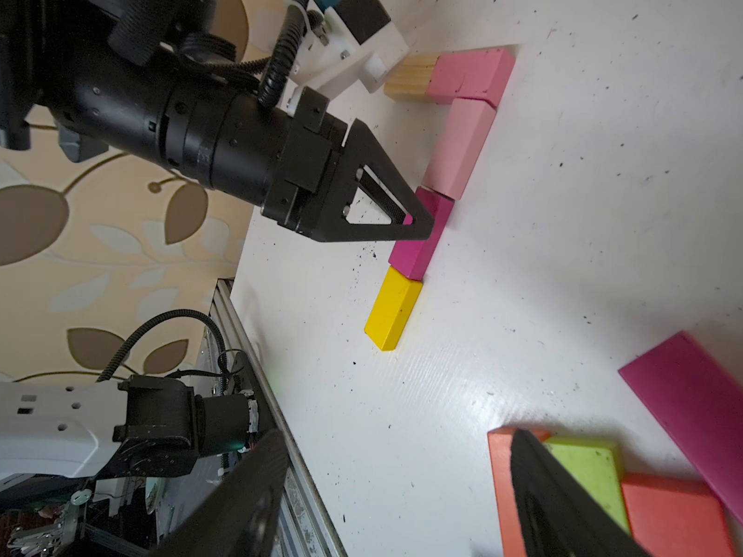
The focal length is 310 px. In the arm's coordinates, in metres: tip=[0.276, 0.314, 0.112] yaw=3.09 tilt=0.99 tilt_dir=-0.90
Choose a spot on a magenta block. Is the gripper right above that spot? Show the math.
Magenta block: pixel (416, 251)
Where the gripper would land: (533, 407)
Offset right in the picture ≈ -0.069 m
Offset up in the picture ≈ 0.092 m
Picture right, in the arm's axes = (cos(yaw), sin(yaw)) = (cos(3.09), sin(3.09)) = (-0.999, 0.052)
Picture up, in the arm's axes = (-sin(yaw), cos(yaw)) = (-0.052, -0.999)
Move = offset right * picture right + offset up * picture up = -0.069 * (-0.999, 0.052) + 0.092 * (-0.052, -0.999) = (0.064, -0.095) m
Target = tip + move = (0.276, 0.314) + (0.064, -0.095) = (0.340, 0.219) m
Length of the move = sqrt(0.064^2 + (-0.095)^2) = 0.115 m
Lined up (within 0.02 m)? 0.115 >= 0.02, so no
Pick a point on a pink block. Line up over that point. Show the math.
Pink block: pixel (481, 73)
Where the gripper would land: (533, 407)
Offset right in the picture ≈ -0.011 m
Offset up in the picture ≈ 0.192 m
Picture right, in the arm's axes = (cos(yaw), sin(yaw)) = (cos(3.09), sin(3.09)) = (-0.999, 0.052)
Picture up, in the arm's axes = (-sin(yaw), cos(yaw)) = (-0.052, -0.999)
Move = offset right * picture right + offset up * picture up = -0.011 * (-0.999, 0.052) + 0.192 * (-0.052, -0.999) = (0.001, -0.192) m
Target = tip + move = (0.276, 0.314) + (0.001, -0.192) = (0.277, 0.122) m
Length of the move = sqrt(0.001^2 + (-0.192)^2) = 0.192 m
Lined up before the move (within 0.02 m)? 0.192 >= 0.02, so no
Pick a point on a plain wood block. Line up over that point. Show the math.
Plain wood block: pixel (412, 78)
Where the gripper would land: (533, 407)
Offset right in the picture ≈ -0.072 m
Offset up in the picture ≈ 0.229 m
Picture right, in the arm's axes = (cos(yaw), sin(yaw)) = (cos(3.09), sin(3.09)) = (-0.999, 0.052)
Picture up, in the arm's axes = (-sin(yaw), cos(yaw)) = (-0.052, -0.999)
Move = offset right * picture right + offset up * picture up = -0.072 * (-0.999, 0.052) + 0.229 * (-0.052, -0.999) = (0.060, -0.233) m
Target = tip + move = (0.276, 0.314) + (0.060, -0.233) = (0.336, 0.081) m
Length of the move = sqrt(0.060^2 + (-0.233)^2) = 0.241 m
Lined up before the move (within 0.02 m)? 0.241 >= 0.02, so no
